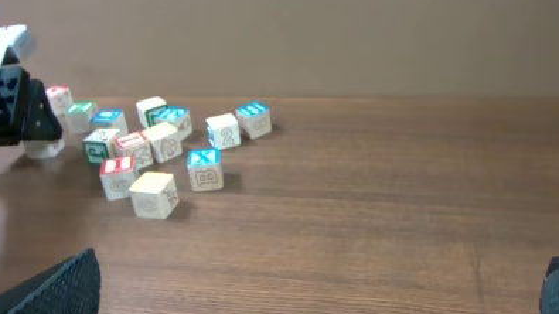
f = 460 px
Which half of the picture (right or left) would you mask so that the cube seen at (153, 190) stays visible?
right

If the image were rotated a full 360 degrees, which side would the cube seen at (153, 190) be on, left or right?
left

